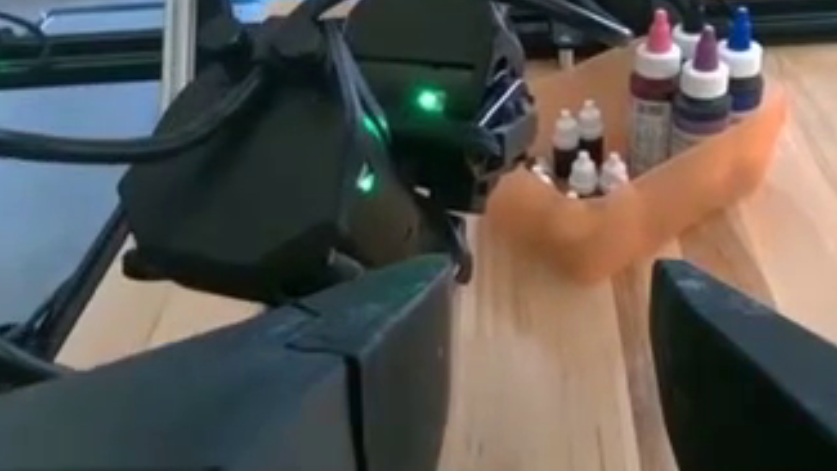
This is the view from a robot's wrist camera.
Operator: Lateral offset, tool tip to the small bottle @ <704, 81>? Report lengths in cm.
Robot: right by 11.7 cm
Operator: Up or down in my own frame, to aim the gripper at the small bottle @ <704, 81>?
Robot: down
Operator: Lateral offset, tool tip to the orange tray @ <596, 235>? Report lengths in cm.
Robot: right by 5.2 cm
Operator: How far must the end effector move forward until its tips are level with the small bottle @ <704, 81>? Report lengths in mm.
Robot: 375 mm
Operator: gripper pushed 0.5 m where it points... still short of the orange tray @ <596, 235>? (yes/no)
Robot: no
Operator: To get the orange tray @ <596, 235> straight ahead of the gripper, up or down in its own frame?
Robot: down
